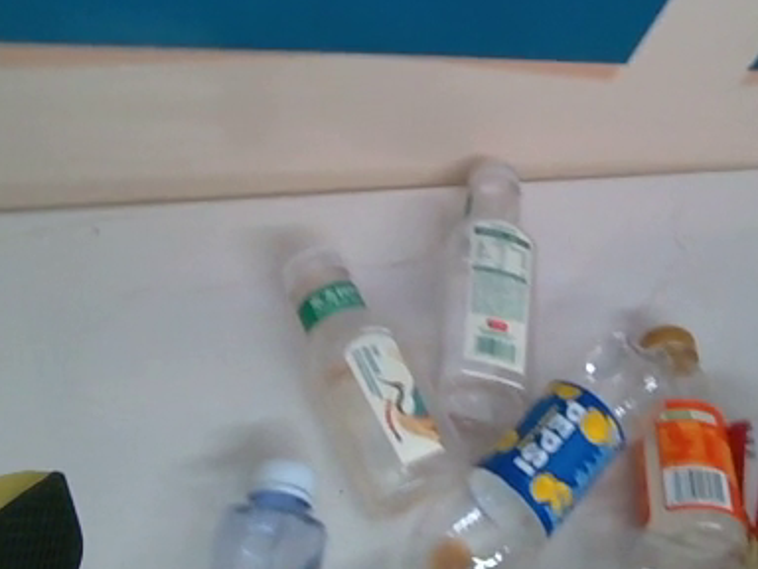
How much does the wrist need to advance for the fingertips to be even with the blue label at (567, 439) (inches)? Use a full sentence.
The approach-axis offset between the TCP and the blue label at (567, 439) is 10.6in.
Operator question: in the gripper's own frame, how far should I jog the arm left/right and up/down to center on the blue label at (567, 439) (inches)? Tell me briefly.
Move 2.5in to the right and 8.9in down.
